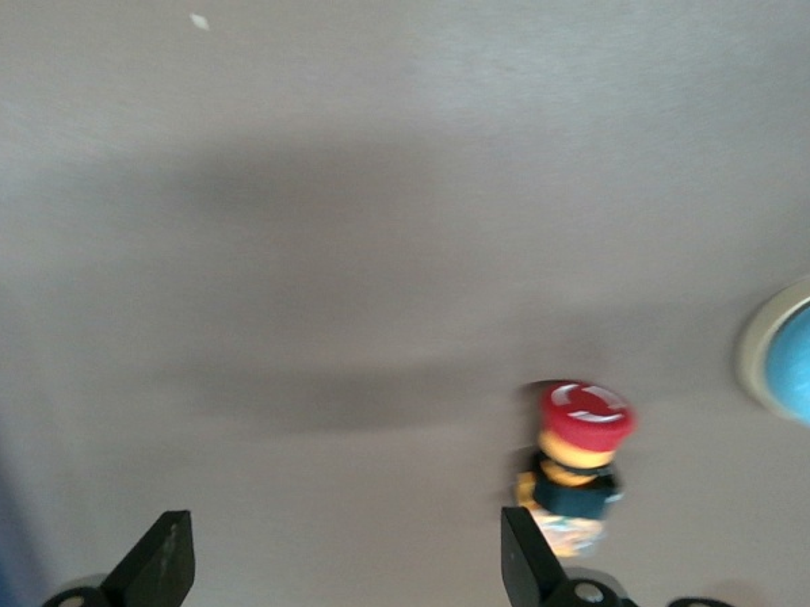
How far ahead of the fingertips, along the approach axis, is the red stop button seen at (579, 461) (centimetres)?
Answer:
5.7 cm
How far must the arm move sideways so the gripper is aligned with the red stop button seen at (579, 461) (centimetres)?
Answer:
9.5 cm to the right
